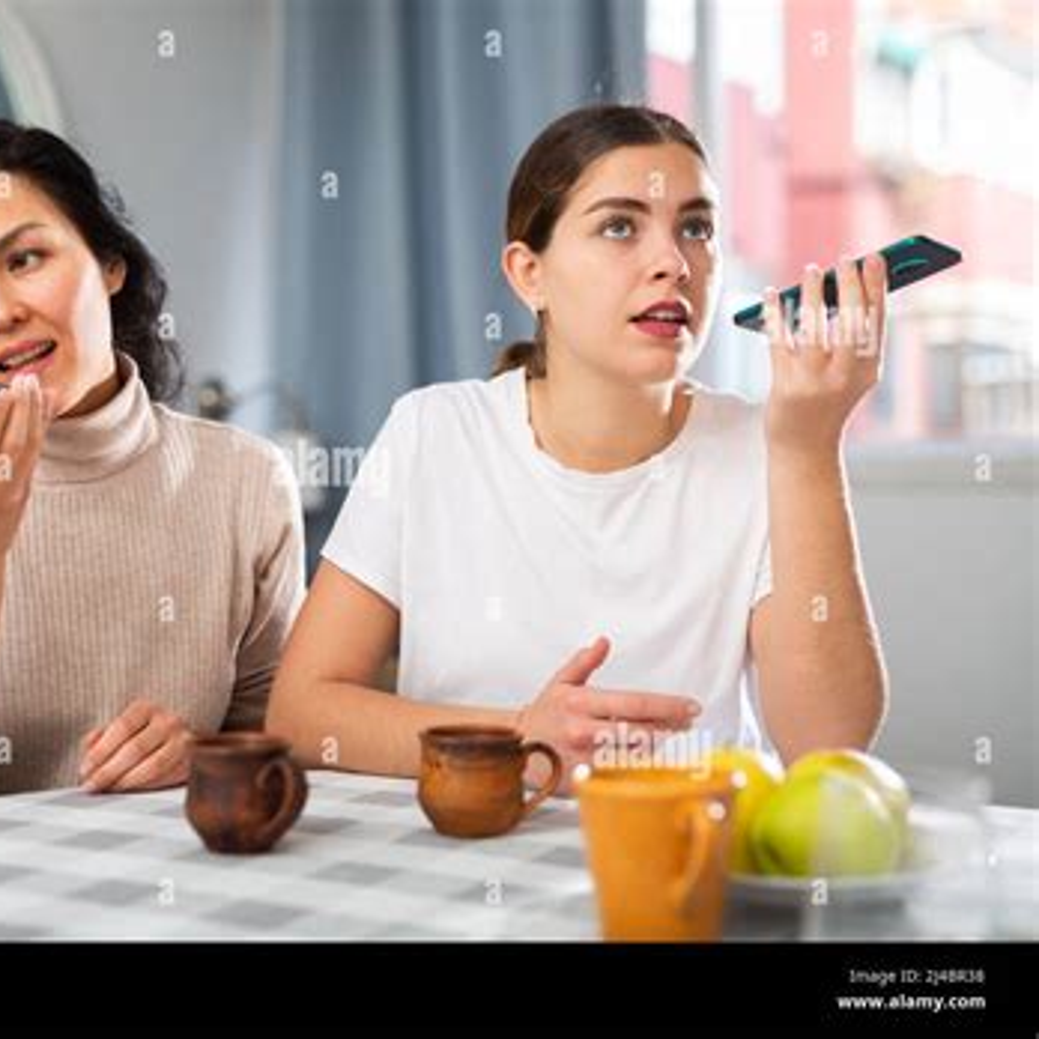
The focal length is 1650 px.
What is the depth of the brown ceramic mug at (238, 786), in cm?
93.7
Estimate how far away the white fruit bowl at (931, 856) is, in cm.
79.6
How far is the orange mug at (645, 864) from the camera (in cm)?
76.3
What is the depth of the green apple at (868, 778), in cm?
82.2
